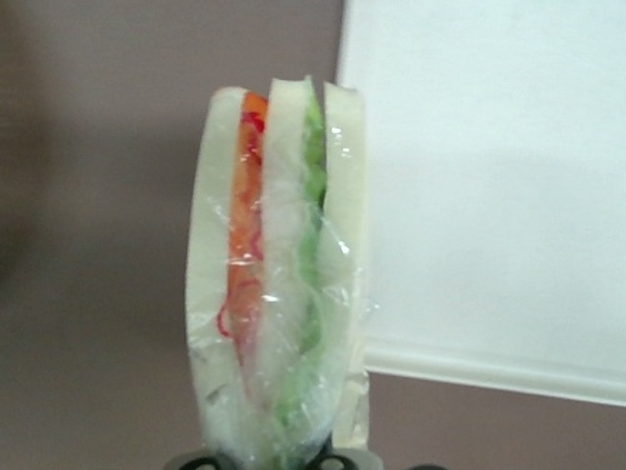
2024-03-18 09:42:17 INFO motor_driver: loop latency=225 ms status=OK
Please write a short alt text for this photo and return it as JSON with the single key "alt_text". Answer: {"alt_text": "A plastic-wrapped sandwich with red and green fillings beside a flat white object on a brownish surface"}
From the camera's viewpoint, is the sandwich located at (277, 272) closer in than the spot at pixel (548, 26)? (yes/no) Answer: yes
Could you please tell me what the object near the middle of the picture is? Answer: A sandwich in clear wrapping
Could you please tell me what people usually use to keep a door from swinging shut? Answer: A doorstop
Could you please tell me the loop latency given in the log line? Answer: 225 ms
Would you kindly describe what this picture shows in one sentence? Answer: A sandwich with orange-red and green fillings, wrapped in clear plastic, is seen at the gripper's tip, with a flat white object to the right and a brownish surface behind.
